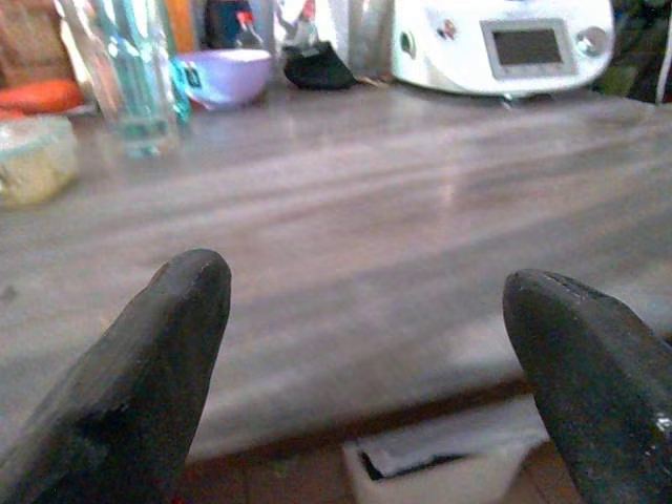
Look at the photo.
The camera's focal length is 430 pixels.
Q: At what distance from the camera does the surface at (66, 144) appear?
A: approx. 32.8 cm
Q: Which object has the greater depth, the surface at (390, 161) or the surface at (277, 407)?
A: the surface at (390, 161)
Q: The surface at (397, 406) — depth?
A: approx. 14.7 cm
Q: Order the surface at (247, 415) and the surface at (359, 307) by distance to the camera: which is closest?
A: the surface at (247, 415)
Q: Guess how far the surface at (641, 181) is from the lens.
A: approx. 29.1 cm
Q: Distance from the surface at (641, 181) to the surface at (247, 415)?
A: approx. 29.9 cm
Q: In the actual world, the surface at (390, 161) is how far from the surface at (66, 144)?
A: approx. 25.0 cm
